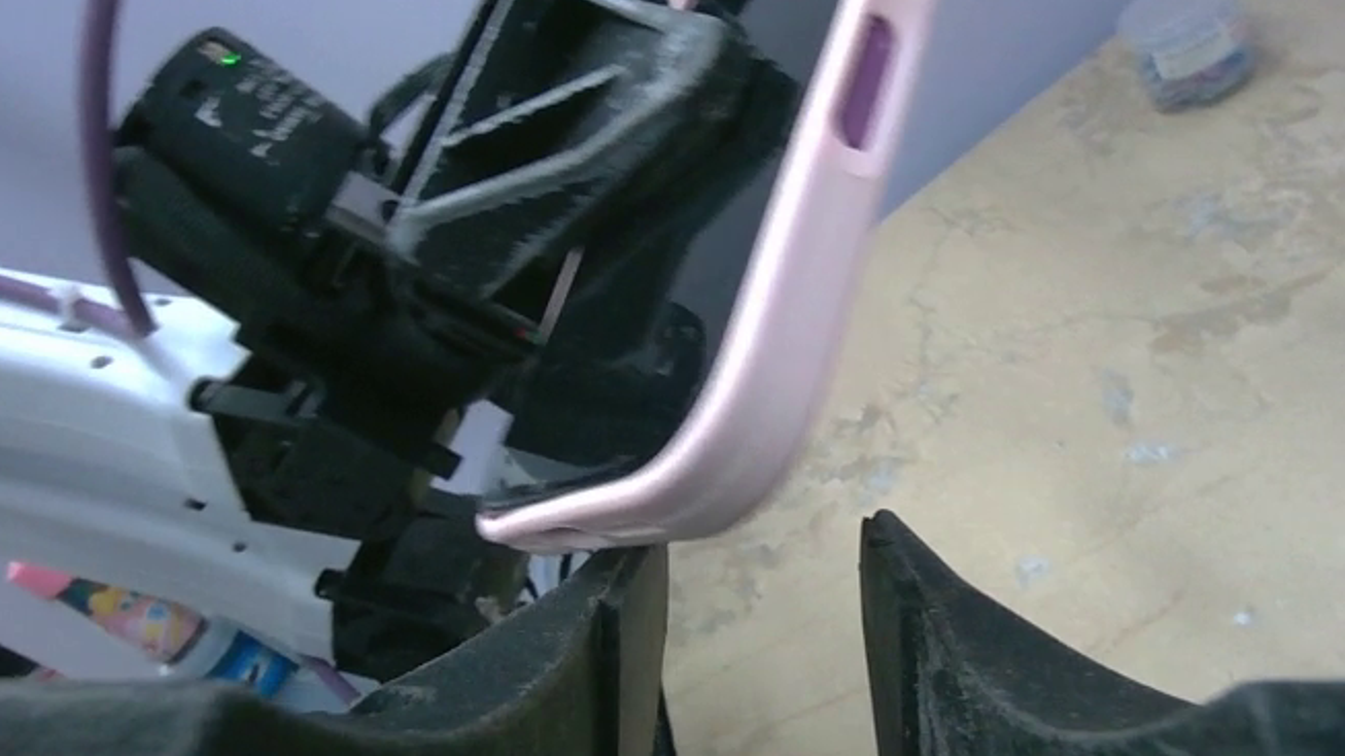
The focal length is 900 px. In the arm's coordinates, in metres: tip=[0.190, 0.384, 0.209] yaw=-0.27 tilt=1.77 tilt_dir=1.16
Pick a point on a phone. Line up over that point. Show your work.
Phone: pixel (631, 485)
Going straight down, the gripper lands at: (763, 528)
Gap right in the image ≈ 0.014 m, ignoring height (the point only appears left of the landing spot because of the viewpoint)
Gap up in the image ≈ -0.039 m, ignoring height (the point only appears above the landing spot because of the viewpoint)
Image right, in the arm's axes = (cos(yaw), sin(yaw)) = (cos(-0.27), sin(-0.27)) = (0.964, -0.267)
Image up, in the arm's axes = (-sin(yaw), cos(yaw)) = (0.267, 0.964)
Move = gap right × image right + gap up × image up = 0.014 × (0.964, -0.267) + (-0.039) × (0.267, 0.964) = (0.003, -0.041) m
New position = tip + move = (0.190, 0.384) + (0.003, -0.041) = (0.193, 0.343) m
Length of the move = √(0.003² + (-0.041)²) = 0.041 m
Lined up already (within 0.02 m)? 0.041 ≥ 0.02, so no
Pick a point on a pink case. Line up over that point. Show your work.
Pink case: pixel (709, 478)
Going straight down, the gripper lands at: (763, 528)
Gap right in the image ≈ 0.025 m, ignoring height (the point only appears left of the landing spot because of the viewpoint)
Gap up in the image ≈ -0.044 m, ignoring height (the point only appears above the landing spot because of the viewpoint)
Image right, in the arm's axes = (cos(yaw), sin(yaw)) = (cos(-0.27), sin(-0.27)) = (0.964, -0.267)
Image up, in the arm's axes = (-sin(yaw), cos(yaw)) = (0.267, 0.964)
Move = gap right × image right + gap up × image up = 0.025 × (0.964, -0.267) + (-0.044) × (0.267, 0.964) = (0.012, -0.049) m
New position = tip + move = (0.190, 0.384) + (0.012, -0.049) = (0.202, 0.335) m
Length of the move = √(0.012² + (-0.049)²) = 0.050 m
Lined up already (within 0.02 m)? 0.050 ≥ 0.02, so no
